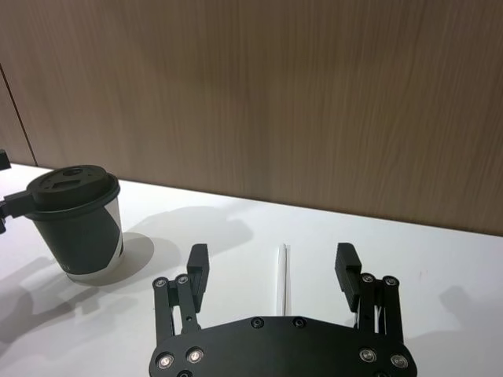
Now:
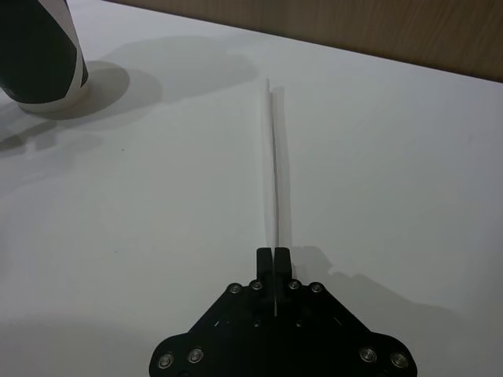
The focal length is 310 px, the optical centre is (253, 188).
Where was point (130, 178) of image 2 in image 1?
hidden
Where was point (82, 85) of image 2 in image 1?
[119, 256]
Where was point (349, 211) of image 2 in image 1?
hidden
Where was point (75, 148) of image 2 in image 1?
[115, 309]
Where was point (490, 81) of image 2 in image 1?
[427, 225]
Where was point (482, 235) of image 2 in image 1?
[446, 356]
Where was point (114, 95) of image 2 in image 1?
[143, 261]
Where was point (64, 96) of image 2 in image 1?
[106, 266]
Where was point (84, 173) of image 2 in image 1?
[124, 331]
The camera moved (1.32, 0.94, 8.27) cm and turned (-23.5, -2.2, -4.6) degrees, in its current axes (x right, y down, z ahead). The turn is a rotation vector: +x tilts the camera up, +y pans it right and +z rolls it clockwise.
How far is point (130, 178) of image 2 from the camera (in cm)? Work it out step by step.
In image 1: hidden, so can't triangulate
Depth by eye ≈ 21.8 cm
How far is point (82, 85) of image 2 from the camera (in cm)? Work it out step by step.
In image 1: (119, 256)
Lens distortion: small
With the camera's turn undone = (119, 256) rotated by (23.5, 2.2, 4.6) degrees = (133, 117)
Shift in x = 133 - 82 = 51 px
Pixels from centre = 133 - 253 = -120 px
Depth = (focal length × move right - pixels from centre × move ahead) / shift = (310 × 1.32 - (-120) × 8.27) / 51 = (409.2 - (-992.4)) / 51 = 1401.6 / 51 = 27.5 cm
